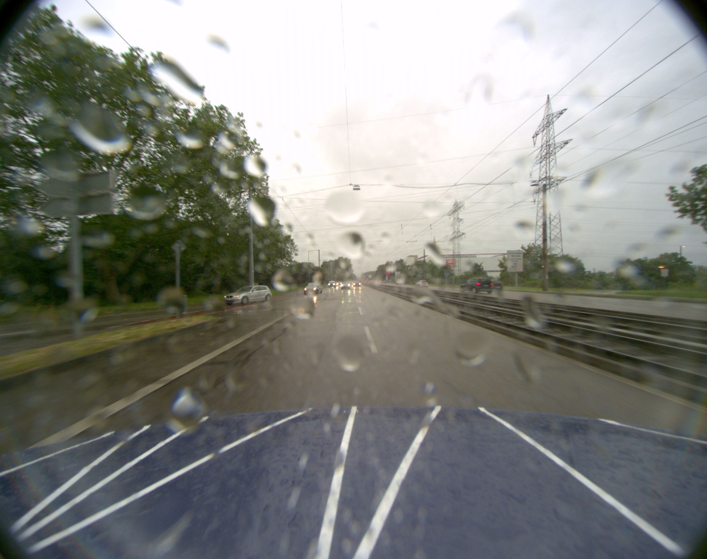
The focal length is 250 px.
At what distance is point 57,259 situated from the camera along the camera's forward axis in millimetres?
15583

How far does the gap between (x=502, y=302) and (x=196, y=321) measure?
17.6 metres

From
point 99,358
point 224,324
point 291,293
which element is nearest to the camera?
point 99,358

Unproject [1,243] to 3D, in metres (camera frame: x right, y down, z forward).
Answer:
(-21.93, -2.39, 15.40)

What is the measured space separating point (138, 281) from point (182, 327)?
17.1 meters

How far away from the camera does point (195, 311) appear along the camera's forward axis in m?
16.0

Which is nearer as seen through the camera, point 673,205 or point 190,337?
point 190,337

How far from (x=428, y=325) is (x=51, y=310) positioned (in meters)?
22.2

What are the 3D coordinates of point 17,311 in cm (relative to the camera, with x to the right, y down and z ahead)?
(-1775, 151, 1306)

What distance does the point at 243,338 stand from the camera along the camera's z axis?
7568 millimetres

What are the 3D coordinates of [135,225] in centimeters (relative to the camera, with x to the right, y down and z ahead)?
(-1433, -369, 1624)

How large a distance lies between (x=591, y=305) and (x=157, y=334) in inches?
822

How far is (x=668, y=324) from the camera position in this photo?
8.10 m

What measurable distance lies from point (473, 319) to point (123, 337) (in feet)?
39.3

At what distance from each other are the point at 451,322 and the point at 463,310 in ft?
17.2

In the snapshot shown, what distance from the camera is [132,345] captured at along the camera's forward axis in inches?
257

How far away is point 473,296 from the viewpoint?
21145mm

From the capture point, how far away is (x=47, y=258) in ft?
51.6

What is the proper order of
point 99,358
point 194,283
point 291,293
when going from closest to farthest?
point 99,358 < point 194,283 < point 291,293

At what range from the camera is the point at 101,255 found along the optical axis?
57.7 ft

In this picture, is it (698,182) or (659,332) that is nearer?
(659,332)

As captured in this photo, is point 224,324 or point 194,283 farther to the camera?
point 194,283

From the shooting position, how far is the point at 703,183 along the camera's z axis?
56.8ft
